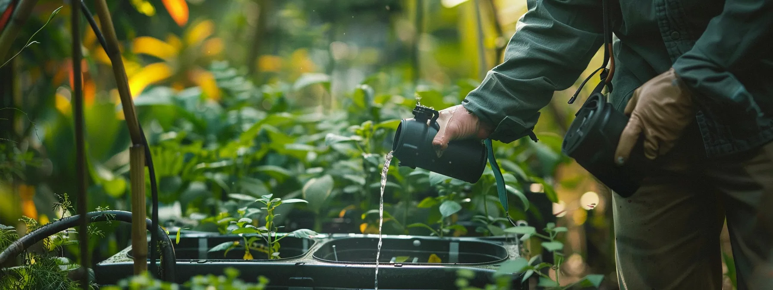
Tell me how far into the scene the tan leather glove at (656, 116) sits, measured from the camera. [m] Number only.
=> 1.32
Between the tan leather glove at (656, 116) and the point at (726, 40), what's the distance, in m? Number only.
=> 0.16
what depth is the point at (737, 99) at
[m] Number only.
=> 1.27
